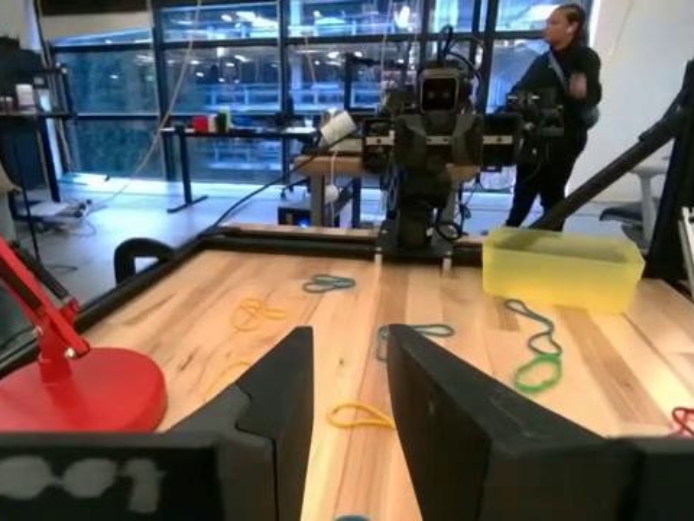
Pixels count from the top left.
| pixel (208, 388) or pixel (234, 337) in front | Pixel (208, 388). |
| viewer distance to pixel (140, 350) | 48.5 cm. |
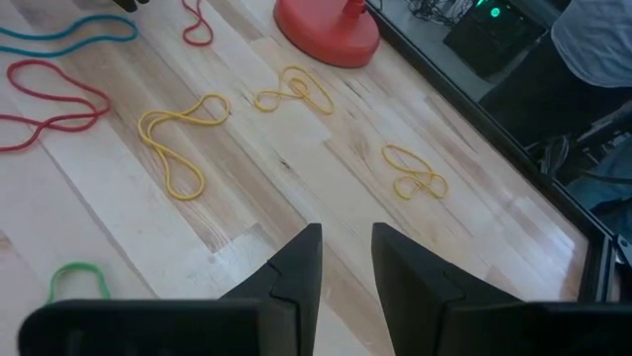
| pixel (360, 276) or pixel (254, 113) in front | Pixel (360, 276). |
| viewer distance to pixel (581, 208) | 44.4 cm. |
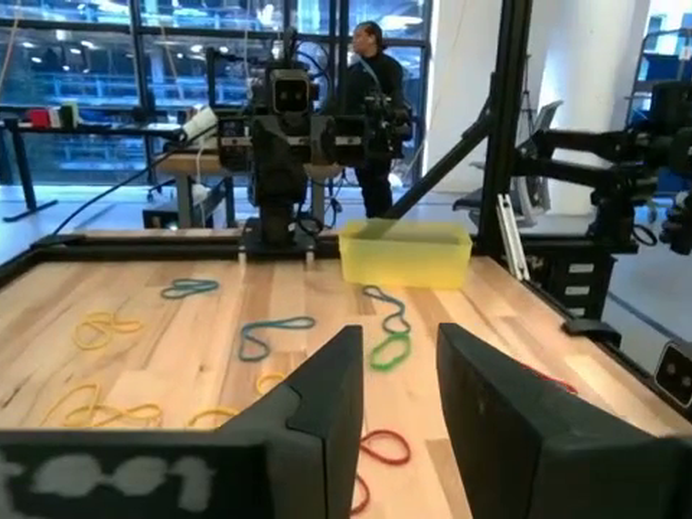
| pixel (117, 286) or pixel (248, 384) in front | Pixel (248, 384). |
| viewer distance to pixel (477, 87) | 393.9 cm. |
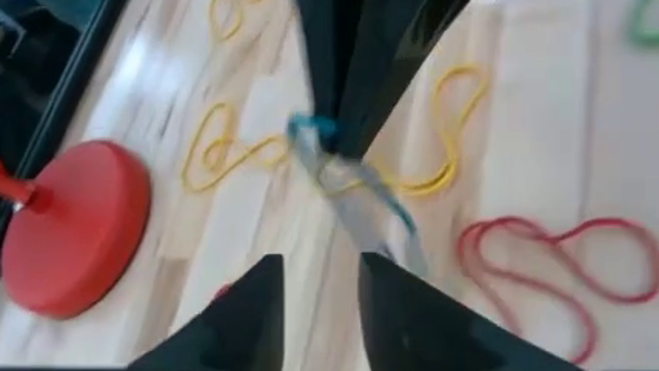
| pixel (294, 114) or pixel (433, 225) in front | Pixel (433, 225). |
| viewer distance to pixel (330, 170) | 30.7 cm. |
